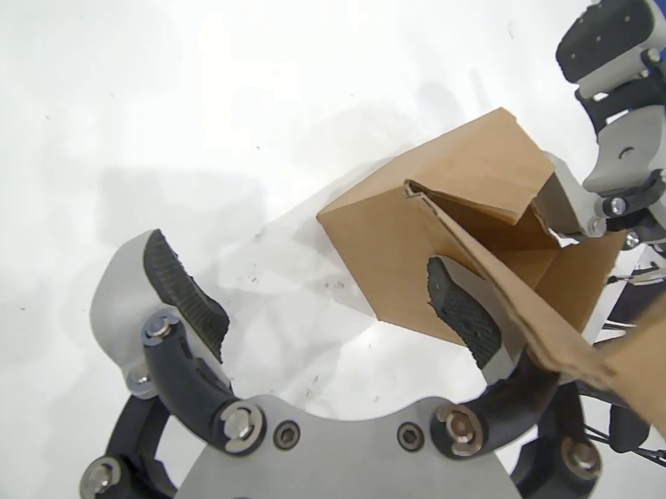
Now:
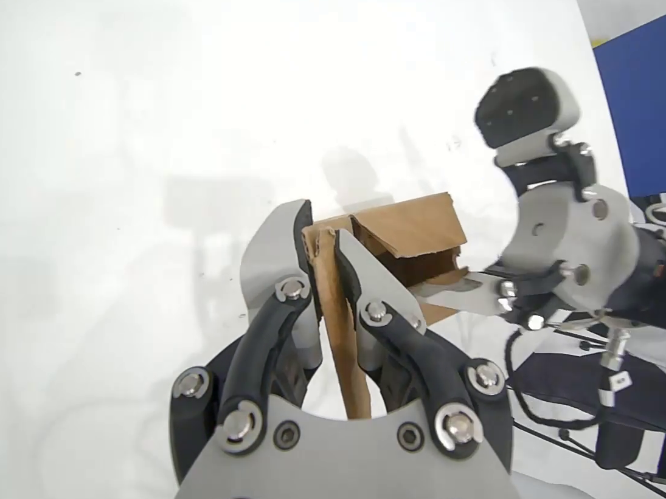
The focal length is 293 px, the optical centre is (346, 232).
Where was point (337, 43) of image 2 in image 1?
[331, 8]
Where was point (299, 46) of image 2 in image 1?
[281, 12]
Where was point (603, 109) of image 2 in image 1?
hidden
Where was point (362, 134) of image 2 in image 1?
[375, 129]
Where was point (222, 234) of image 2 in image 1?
hidden
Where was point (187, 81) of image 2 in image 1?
[117, 66]
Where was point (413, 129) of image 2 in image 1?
[435, 118]
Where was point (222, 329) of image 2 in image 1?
hidden
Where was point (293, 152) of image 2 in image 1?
[285, 160]
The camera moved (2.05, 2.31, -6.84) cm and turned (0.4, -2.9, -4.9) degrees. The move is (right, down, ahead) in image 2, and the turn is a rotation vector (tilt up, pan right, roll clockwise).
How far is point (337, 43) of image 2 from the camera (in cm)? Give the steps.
Match in image 1: (331, 8)
Lens distortion: too large to triangulate
Depth: about 25.7 cm
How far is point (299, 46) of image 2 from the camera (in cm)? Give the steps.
Match in image 1: (281, 12)
Lens distortion: too large to triangulate
Depth: about 24.1 cm
